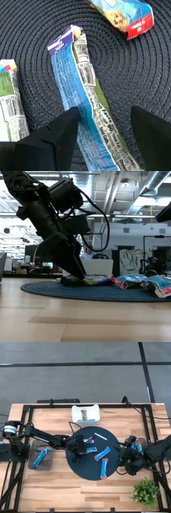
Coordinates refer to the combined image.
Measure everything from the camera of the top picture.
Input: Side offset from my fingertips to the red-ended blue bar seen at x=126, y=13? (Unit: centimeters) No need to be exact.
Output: 2 centimeters right.
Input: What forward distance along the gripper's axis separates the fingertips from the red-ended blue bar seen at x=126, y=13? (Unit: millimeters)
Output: 44 millimeters.
